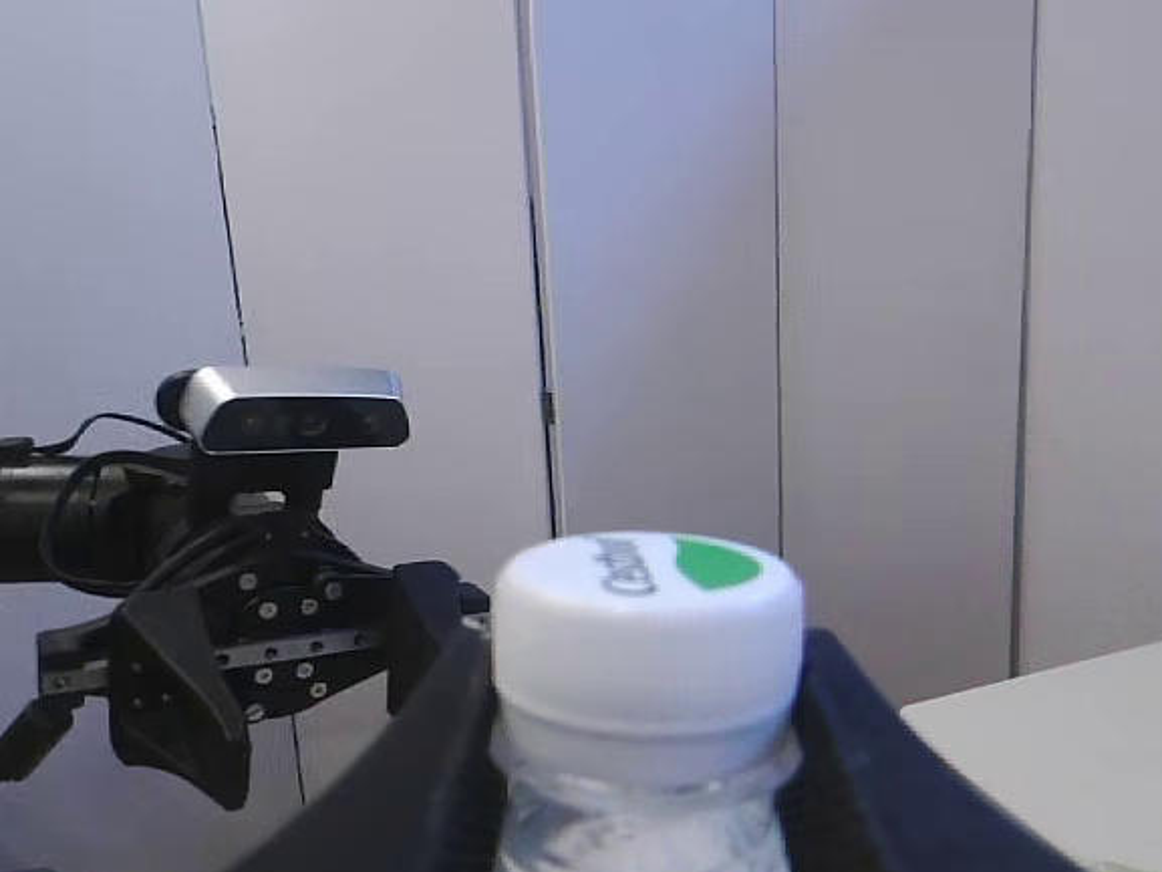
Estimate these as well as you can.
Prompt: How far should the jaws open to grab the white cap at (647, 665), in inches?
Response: Approximately 1.2 inches

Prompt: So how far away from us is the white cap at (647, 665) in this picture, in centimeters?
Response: Approximately 8.9 centimeters

